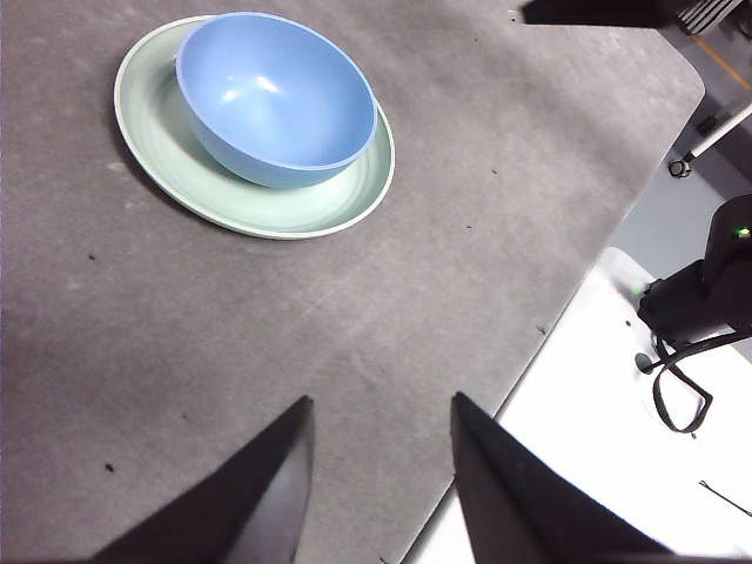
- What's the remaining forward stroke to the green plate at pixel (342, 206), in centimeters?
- ~29.5 cm
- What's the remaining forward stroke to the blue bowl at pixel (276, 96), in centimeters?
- ~34.3 cm
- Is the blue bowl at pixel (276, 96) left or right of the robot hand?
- left
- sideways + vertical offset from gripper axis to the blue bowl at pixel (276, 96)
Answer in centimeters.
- left: 8.7 cm and up: 6.1 cm
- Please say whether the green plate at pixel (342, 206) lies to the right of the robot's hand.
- nope
